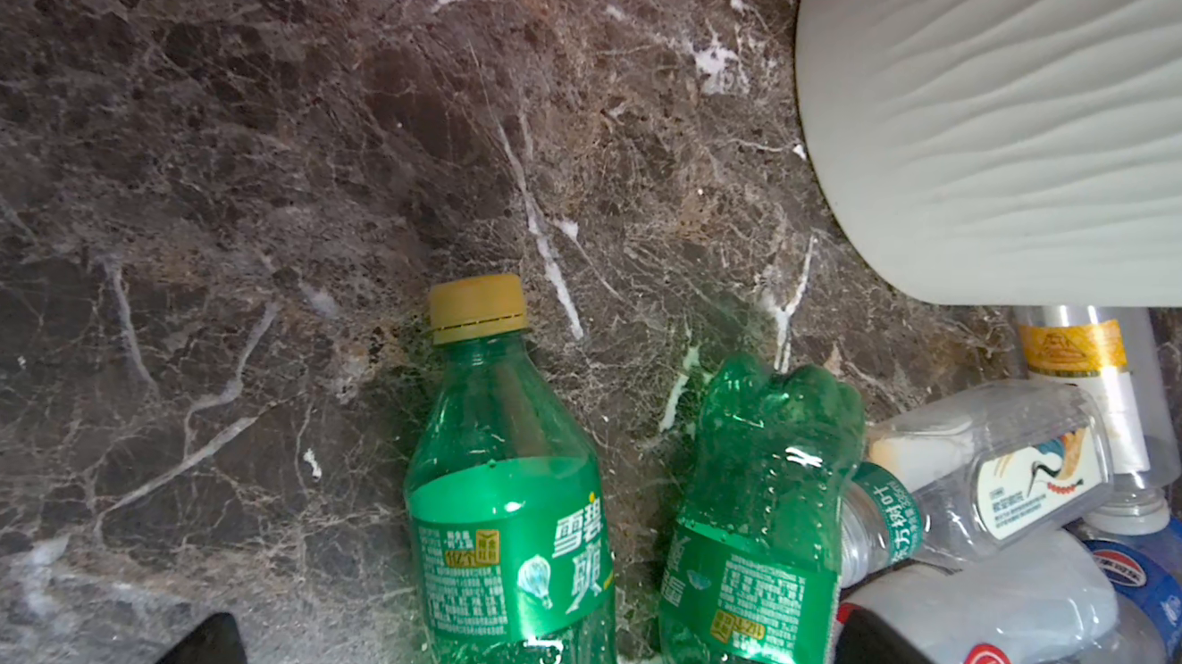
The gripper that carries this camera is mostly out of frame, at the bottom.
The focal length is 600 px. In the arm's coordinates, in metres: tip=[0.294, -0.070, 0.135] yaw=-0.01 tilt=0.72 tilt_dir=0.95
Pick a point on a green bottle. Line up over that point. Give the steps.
Green bottle: at (507, 506)
Spot straight below the gripper: (363, 498)
Error right in the image: about 0.026 m
Error up in the image: about 0.005 m
Image right, in the arm's axes = (cos(yaw), sin(yaw)) = (cos(-0.01), sin(-0.01)) = (1.000, -0.010)
Image up, in the arm's axes = (-sin(yaw), cos(yaw)) = (0.010, 1.000)
Move = error right * image right + error up * image up = 0.026 * (1.000, -0.010) + 0.005 * (0.010, 1.000) = (0.026, 0.005) m
Target = tip + move = (0.294, -0.070) + (0.026, 0.005) = (0.320, -0.065) m
Distance to move = sqrt(0.026^2 + 0.005^2) = 0.026 m
Already lined up (within 0.02 m)? 0.026 >= 0.02, so no
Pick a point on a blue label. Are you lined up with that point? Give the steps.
Blue label: at (1137, 576)
Spot straight below the gripper: (363, 498)
Error right in the image: about 0.413 m
Error up in the image: about -0.069 m
Image right, in the arm's axes = (cos(yaw), sin(yaw)) = (cos(-0.01), sin(-0.01)) = (1.000, -0.010)
Image up, in the arm's axes = (-sin(yaw), cos(yaw)) = (0.010, 1.000)
Move = error right * image right + error up * image up = 0.413 * (1.000, -0.010) + (-0.069) * (0.010, 1.000) = (0.412, -0.073) m
Target = tip + move = (0.294, -0.070) + (0.412, -0.073) = (0.706, -0.143) m
Distance to move = sqrt(0.412^2 + (-0.073)^2) = 0.418 m
Lined up (within 0.02 m)? 0.418 >= 0.02, so no
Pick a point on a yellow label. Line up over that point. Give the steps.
Yellow label: at (1066, 350)
Spot straight below the gripper: (363, 498)
Error right in the image: about 0.387 m
Error up in the image: about 0.049 m
Image right, in the arm's axes = (cos(yaw), sin(yaw)) = (cos(-0.01), sin(-0.01)) = (1.000, -0.010)
Image up, in the arm's axes = (-sin(yaw), cos(yaw)) = (0.010, 1.000)
Move = error right * image right + error up * image up = 0.387 * (1.000, -0.010) + 0.049 * (0.010, 1.000) = (0.387, 0.045) m
Target = tip + move = (0.294, -0.070) + (0.387, 0.045) = (0.681, -0.025) m
Distance to move = sqrt(0.387^2 + 0.045^2) = 0.390 m
Already lined up (within 0.02 m)? 0.390 >= 0.02, so no
